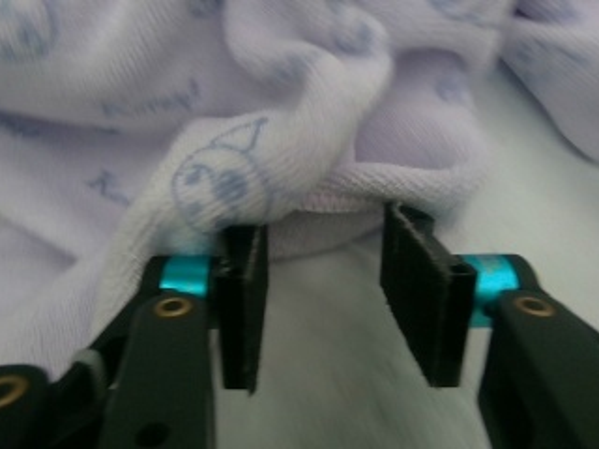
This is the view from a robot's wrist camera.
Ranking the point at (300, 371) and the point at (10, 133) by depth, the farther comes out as the point at (10, 133).
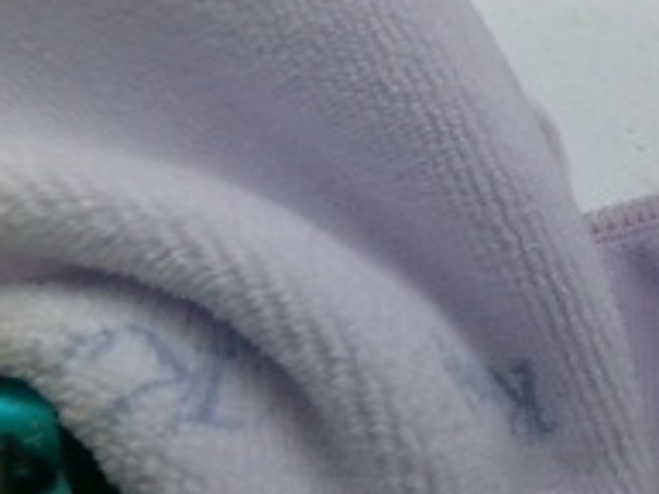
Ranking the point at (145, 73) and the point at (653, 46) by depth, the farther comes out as the point at (653, 46).
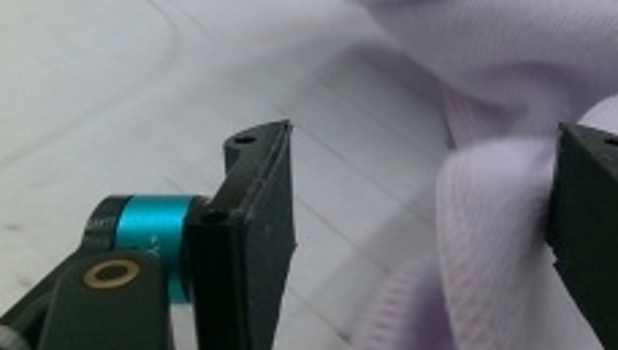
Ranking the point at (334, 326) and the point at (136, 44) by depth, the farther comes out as the point at (136, 44).
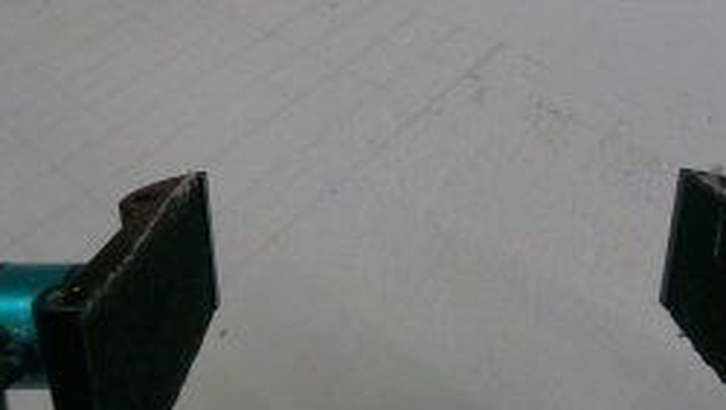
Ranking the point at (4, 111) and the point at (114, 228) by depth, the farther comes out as the point at (4, 111).
